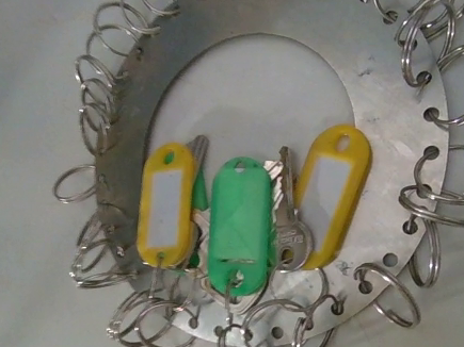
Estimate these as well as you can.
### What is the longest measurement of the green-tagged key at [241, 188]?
Probably 48 mm.

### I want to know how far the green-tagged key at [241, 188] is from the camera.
Depth: 146 mm.

